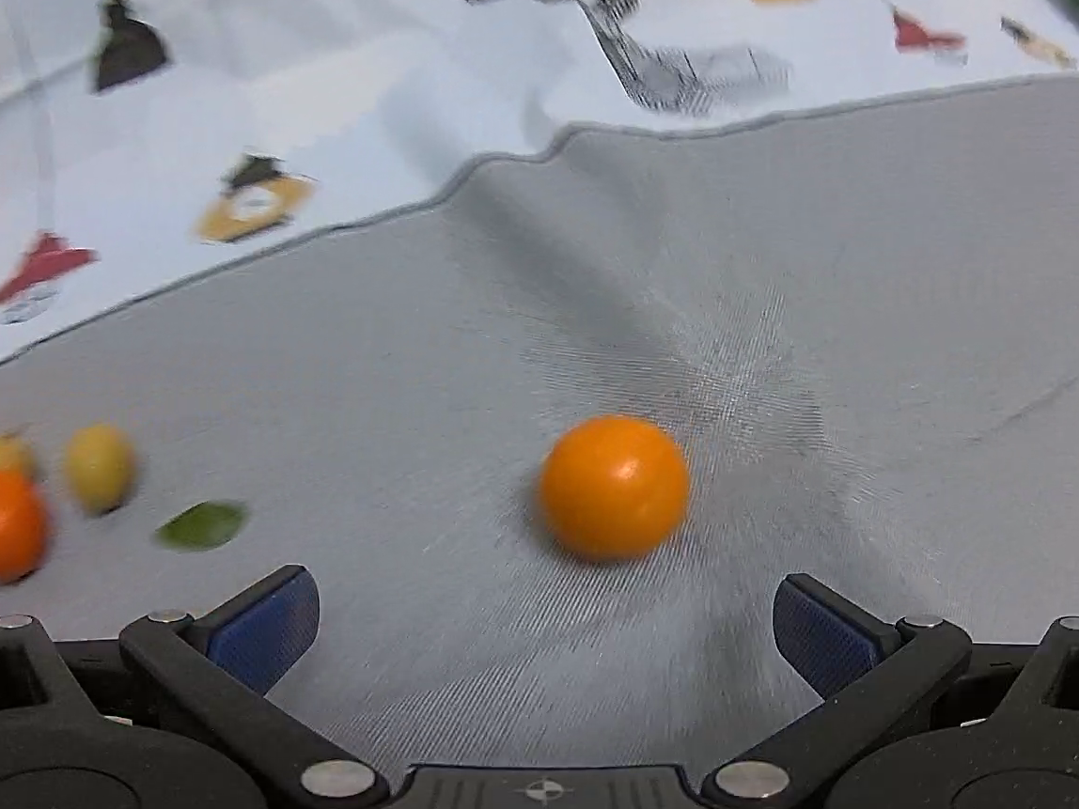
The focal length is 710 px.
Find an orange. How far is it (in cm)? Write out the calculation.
Location: (613, 487)
Edge pixels: (540, 496), (687, 479)
Size in pixels = sqrt((687 - 540)**2 + (496 - 479)**2) = 148 px
Actual size ~ 3.8 cm
Distance = focal length * actual size / size in pixels = 710 * 3.8 / 148 = 18.2 cm
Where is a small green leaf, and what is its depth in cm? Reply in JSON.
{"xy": [206, 525], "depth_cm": 20.3}
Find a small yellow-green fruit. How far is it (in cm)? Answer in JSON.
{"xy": [101, 457], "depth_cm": 20.3}
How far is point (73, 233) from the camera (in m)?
0.326
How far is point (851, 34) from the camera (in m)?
0.409
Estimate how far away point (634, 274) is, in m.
0.244
